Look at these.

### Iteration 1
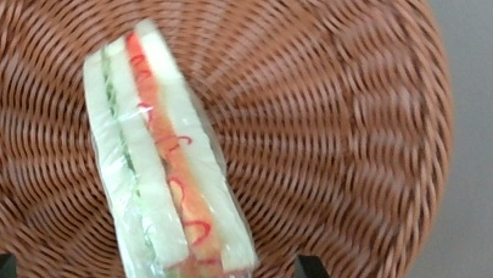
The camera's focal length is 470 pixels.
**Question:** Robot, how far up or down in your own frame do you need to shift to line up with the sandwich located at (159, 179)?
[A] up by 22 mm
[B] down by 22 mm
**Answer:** [A] up by 22 mm


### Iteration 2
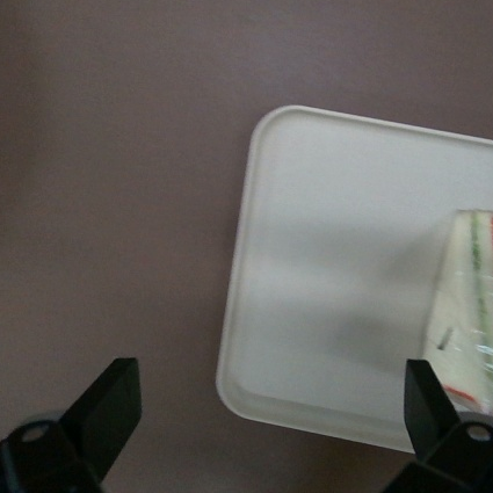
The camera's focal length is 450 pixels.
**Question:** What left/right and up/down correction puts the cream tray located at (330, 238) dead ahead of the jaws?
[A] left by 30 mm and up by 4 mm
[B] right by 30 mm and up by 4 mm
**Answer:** [B] right by 30 mm and up by 4 mm

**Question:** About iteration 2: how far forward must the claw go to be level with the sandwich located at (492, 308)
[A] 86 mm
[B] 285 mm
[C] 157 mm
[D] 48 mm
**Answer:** [C] 157 mm

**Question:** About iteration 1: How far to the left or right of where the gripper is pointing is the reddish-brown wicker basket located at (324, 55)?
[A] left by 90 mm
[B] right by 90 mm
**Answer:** [B] right by 90 mm

